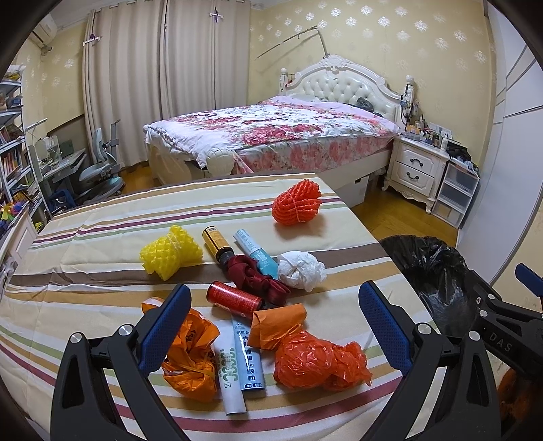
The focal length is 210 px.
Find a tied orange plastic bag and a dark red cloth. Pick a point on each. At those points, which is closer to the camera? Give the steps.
Tied orange plastic bag: pixel (189, 368), depth: about 12.0 cm
Dark red cloth: pixel (244, 273), depth: about 19.8 cm
Comparison: 12.0 < 19.8
Answer: tied orange plastic bag
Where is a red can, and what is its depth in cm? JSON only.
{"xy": [242, 304], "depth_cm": 17.9}
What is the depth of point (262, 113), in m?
1.425
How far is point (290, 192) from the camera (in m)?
0.287
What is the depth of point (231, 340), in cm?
16.6
